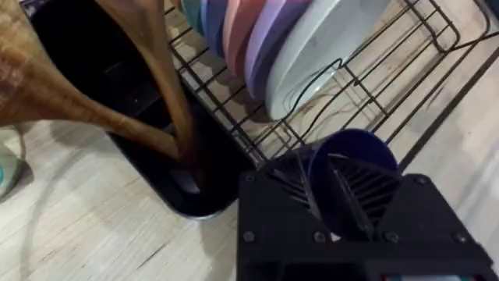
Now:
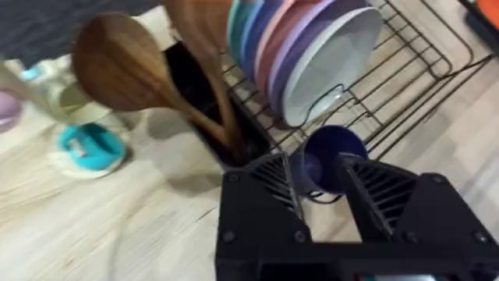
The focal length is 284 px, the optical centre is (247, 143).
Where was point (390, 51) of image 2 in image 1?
[392, 14]
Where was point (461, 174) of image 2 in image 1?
[467, 166]
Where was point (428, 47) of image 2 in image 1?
[434, 10]
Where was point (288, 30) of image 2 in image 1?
out of view
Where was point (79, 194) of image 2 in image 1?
out of view
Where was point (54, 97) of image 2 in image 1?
out of view
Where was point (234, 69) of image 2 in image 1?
[189, 34]
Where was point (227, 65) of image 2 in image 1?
[177, 29]
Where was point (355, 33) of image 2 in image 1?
out of view
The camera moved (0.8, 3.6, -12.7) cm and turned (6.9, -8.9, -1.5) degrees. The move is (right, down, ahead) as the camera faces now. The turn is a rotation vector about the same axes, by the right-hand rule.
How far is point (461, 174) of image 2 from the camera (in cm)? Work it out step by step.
Match in image 1: (467, 166)
Lens distortion: small
Without the rotation = (467, 166) rotated by (-6.9, 8.9, 1.5) degrees = (553, 215)
Parallax in x = 553 - 461 = 92 px
Pixels from centre = 553 - 247 = 306 px
Depth = (focal length * move right - pixels from centre * move ahead) / parallax = (284 * 0.8 - 306 * (-12.7)) / 92 = (227.2 - (-3886.2)) / 92 = 4113.4 / 92 = 44.7 cm
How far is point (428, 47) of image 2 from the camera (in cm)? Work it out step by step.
Match in image 1: (434, 10)
Lens distortion: small
Without the rotation = (434, 10) rotated by (-6.9, 8.9, 1.5) degrees = (496, 42)
Parallax in x = 496 - 428 = 68 px
Pixels from centre = 496 - 247 = 249 px
Depth = (focal length * move right - pixels from centre * move ahead) / parallax = (284 * 0.8 - 249 * (-12.7)) / 68 = (227.2 - (-3162.3)) / 68 = 3389.5 / 68 = 49.8 cm
